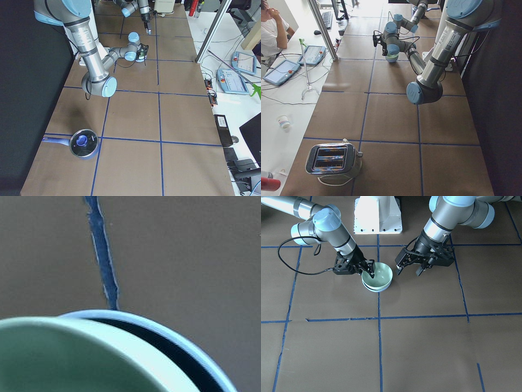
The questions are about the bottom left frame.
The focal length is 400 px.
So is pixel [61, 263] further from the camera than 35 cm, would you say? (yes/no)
no
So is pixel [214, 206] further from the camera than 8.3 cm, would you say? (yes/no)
yes
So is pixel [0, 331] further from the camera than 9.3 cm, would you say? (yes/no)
yes
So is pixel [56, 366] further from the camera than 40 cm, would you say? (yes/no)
no
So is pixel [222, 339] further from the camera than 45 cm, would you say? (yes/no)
no
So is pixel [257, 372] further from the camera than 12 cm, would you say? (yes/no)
yes
